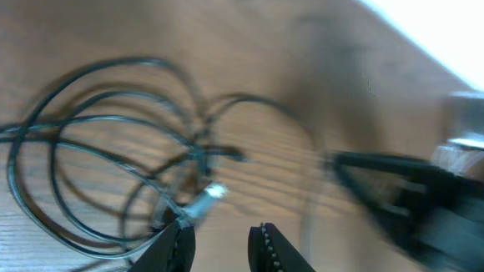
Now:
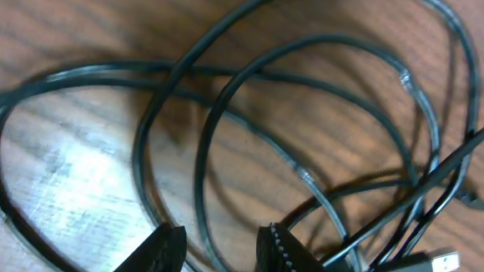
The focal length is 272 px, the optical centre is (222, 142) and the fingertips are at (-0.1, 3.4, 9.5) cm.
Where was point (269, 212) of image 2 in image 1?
[118, 197]
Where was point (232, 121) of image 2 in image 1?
[71, 149]
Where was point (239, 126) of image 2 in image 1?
[77, 151]
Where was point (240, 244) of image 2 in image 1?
[105, 223]
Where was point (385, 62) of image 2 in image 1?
[152, 98]
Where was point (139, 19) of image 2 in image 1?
out of view
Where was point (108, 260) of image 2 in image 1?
[9, 262]
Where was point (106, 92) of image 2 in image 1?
out of view
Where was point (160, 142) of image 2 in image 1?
[28, 172]
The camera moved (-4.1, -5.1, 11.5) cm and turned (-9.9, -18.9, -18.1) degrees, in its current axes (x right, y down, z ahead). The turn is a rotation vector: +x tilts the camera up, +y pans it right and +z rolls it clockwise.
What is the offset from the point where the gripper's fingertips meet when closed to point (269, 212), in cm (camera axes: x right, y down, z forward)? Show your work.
In image 1: (118, 197)
Lens distortion: small
Without the rotation = (118, 197) rotated by (9.9, 18.9, 18.1) degrees = (208, 129)
Parallax in y = 129 - 212 = -83 px
Pixels from centre = 129 - 142 = -13 px
Depth = (focal length * move down - pixels from centre * move ahead) / parallax = (272 * (-5.1) - (-13) * 11.5) / (-83) = (-1387.2 - (-149.5)) / (-83) = -1237.7 / (-83) = 14.9 cm
Right of the camera = (x - centre x) * depth / focal length = (269 - 222) * 14.9 / 272 = 2.6 cm
Down from the camera = (y - centre y) * depth / focal length = (212 - 142) * 14.9 / 272 = 3.8 cm
Offset = (right, down, depth) - fingertips = (2.6, 3.8, 14.9) - (-0.1, 3.4, 9.5) = (2.7, 0.4, 5.4) cm
Between the fingers? no
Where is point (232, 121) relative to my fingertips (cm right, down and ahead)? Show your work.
In image 1: (71, 149)
Lens distortion: small
Without the rotation = (71, 149) rotated by (9.9, 18.9, 18.1) degrees = (182, 74)
Parallax in x = 182 - 232 = -50 px
Pixels from centre = 182 - 222 = -40 px
Depth = (focal length * move right - pixels from centre * move ahead) / parallax = (272 * (-4.1) - (-40) * 11.5) / (-50) = (-1115.2 - (-460)) / (-50) = -655.2 / (-50) = 13.1 cm
Right of the camera = (x - centre x) * depth / focal length = (232 - 222) * 13.1 / 272 = 0.5 cm
Down from the camera = (y - centre y) * depth / focal length = (121 - 142) * 13.1 / 272 = -1.0 cm
Offset = (right, down, depth) - fingertips = (0.5, -1.0, 13.1) - (-0.1, 3.4, 9.5) = (0.6, -4.4, 3.6) cm
Between the fingers? no
